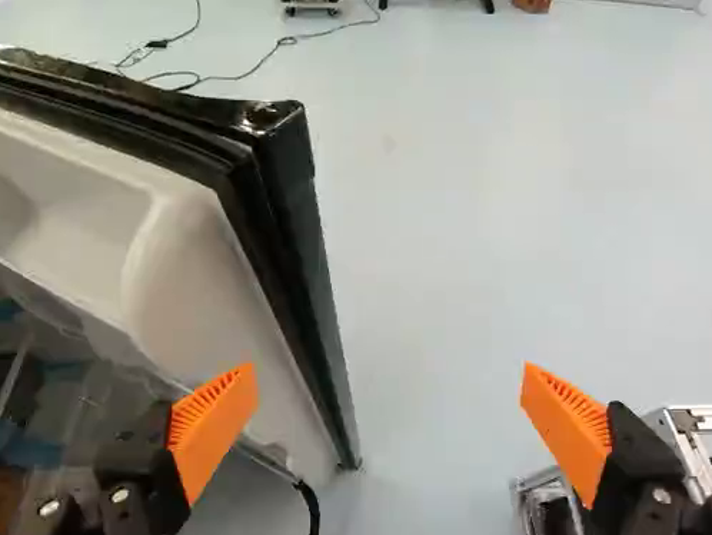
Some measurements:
Guess how far the surface at (609, 305) is from the lens. (Unit: meters) -> 1.04 m.
Guess how far the surface at (436, 96) is from the lens. (Unit: meters) -> 1.98 m.
Guess how far the surface at (582, 195) is from the lens. (Unit: meters) -> 1.40 m.
Guess how far the surface at (328, 123) is from the lens. (Unit: meters) -> 1.79 m.
Guess how far the surface at (568, 22) is from the lens. (Unit: meters) -> 2.79 m.
Guess how far the surface at (469, 102) is from the lens. (Unit: meters) -> 1.93 m.
Tell me if the surface at (682, 272) is nearer to the camera than 0.48 m. -> No.
